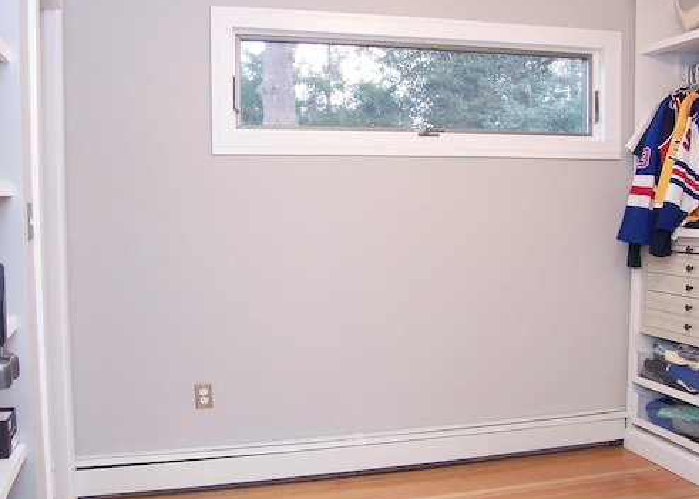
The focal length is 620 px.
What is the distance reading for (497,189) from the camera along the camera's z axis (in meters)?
2.87

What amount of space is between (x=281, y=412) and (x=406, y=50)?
173 cm

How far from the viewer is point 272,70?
2.70 m

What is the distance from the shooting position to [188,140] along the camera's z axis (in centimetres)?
256

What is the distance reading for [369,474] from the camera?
2.78 metres

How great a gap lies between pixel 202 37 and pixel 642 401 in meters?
2.68

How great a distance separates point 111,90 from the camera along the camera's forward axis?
2.50 m

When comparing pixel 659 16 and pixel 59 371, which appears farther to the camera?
pixel 659 16

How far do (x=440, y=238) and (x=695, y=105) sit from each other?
1.25 meters

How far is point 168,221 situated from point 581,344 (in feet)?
6.66

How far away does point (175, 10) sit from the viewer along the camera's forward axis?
253cm

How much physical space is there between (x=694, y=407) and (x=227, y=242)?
2.21 m

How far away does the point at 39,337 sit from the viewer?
5.59 feet

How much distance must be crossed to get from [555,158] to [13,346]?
7.79 ft

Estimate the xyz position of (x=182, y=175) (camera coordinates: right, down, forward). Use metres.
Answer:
(-0.69, -0.31, 2.57)

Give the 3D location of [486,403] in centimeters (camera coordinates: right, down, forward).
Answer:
(65, 73, 291)

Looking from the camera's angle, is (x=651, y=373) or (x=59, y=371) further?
(x=651, y=373)

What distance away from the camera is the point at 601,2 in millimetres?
2941

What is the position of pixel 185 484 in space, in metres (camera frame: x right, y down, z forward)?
(-0.69, 0.99, 2.61)

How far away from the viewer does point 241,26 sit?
2578mm
